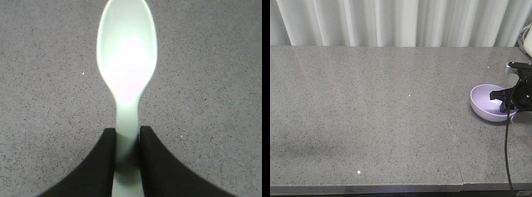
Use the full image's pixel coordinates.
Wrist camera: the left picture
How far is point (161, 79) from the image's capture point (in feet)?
1.685

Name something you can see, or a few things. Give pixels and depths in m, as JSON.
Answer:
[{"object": "mint-green spoon", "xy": [127, 53], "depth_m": 0.115}]

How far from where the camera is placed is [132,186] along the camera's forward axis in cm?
11.0

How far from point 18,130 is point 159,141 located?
0.406 metres

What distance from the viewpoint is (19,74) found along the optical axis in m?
0.483

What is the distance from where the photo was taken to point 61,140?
420 mm

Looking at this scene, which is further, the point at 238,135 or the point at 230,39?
the point at 230,39

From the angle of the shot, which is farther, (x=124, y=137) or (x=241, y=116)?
(x=241, y=116)

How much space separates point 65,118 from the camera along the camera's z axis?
0.442m

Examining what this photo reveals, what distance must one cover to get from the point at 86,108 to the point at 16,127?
0.145 m

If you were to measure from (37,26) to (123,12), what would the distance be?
1.643ft

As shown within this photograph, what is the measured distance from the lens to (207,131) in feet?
1.507

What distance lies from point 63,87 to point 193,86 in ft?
1.049

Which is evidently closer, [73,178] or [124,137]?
[73,178]

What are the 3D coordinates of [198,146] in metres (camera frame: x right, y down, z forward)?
(0.154, 0.121, 0.441)

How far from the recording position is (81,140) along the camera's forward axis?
1.389 ft

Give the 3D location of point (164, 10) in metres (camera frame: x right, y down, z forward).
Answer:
(0.117, -0.249, 0.637)

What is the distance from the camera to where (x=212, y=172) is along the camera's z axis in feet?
1.369
